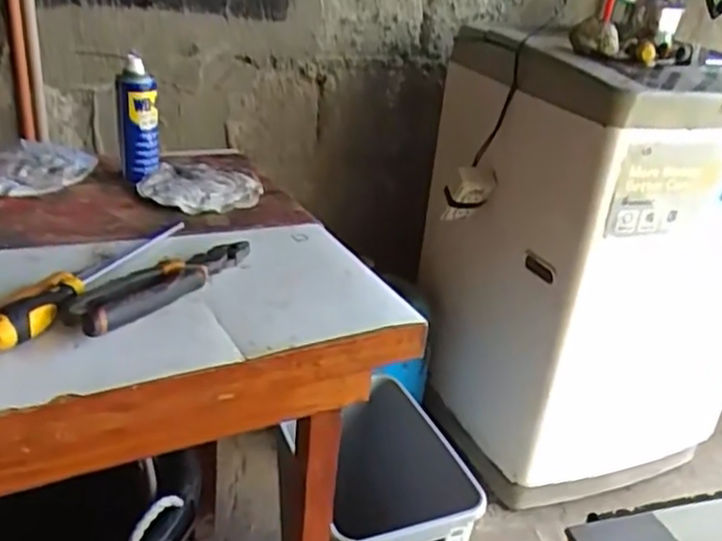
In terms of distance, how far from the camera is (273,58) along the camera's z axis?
5.008ft

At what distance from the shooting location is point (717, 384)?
4.948 ft

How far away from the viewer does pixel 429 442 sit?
1.11 m

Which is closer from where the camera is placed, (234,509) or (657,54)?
(657,54)

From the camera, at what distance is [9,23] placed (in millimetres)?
1227

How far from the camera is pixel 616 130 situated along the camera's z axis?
1.09 metres

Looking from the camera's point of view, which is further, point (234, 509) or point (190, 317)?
point (234, 509)

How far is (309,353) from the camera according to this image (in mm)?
647

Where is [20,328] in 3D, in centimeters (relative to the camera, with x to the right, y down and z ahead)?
(-28.4, 4.8, 59.3)

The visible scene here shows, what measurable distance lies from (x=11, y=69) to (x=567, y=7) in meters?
1.18

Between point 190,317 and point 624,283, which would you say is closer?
point 190,317

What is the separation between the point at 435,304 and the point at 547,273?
35.7 centimetres

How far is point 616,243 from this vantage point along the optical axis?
1.20m

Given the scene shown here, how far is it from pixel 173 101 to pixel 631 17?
91.3 centimetres

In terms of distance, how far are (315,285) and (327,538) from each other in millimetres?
322

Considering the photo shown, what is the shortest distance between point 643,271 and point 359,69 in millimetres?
723

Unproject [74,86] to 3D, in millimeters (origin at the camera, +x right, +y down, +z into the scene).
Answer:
(-545, -350, 1348)

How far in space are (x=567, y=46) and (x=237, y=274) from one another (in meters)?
0.80

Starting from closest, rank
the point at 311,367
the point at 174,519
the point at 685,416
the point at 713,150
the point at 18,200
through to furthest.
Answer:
1. the point at 311,367
2. the point at 18,200
3. the point at 174,519
4. the point at 713,150
5. the point at 685,416

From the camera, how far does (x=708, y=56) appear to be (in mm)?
1266

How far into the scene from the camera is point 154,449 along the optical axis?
2.105 feet

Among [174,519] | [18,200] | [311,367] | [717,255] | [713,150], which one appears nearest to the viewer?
[311,367]

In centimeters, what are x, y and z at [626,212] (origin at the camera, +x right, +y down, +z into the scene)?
(43.6, -9.6, 115.3)
